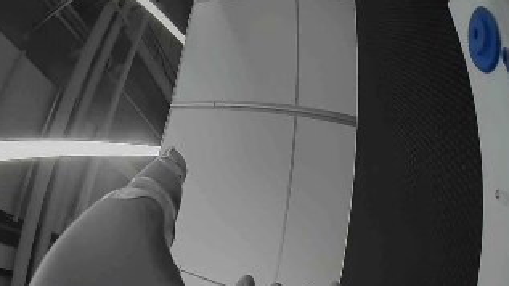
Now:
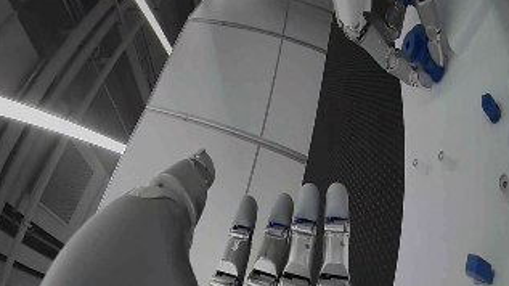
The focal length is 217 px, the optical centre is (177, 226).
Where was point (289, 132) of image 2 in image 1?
[328, 94]
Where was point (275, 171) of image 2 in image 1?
[320, 141]
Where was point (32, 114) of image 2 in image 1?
[59, 146]
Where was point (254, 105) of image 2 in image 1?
[282, 73]
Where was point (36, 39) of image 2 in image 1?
[48, 70]
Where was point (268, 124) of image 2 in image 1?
[302, 90]
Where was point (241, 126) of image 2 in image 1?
[273, 99]
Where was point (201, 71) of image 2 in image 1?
[220, 52]
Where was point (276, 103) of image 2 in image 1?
[305, 65]
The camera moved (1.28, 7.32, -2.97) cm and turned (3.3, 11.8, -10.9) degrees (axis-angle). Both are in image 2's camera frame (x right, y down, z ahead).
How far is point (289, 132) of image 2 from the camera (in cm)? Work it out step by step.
Same point in image 1: (328, 94)
Lens distortion: too large to triangulate
Depth ≈ 117.0 cm
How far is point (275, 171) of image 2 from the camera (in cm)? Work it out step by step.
Same point in image 1: (320, 141)
Lens distortion: too large to triangulate
Depth ≈ 113.8 cm
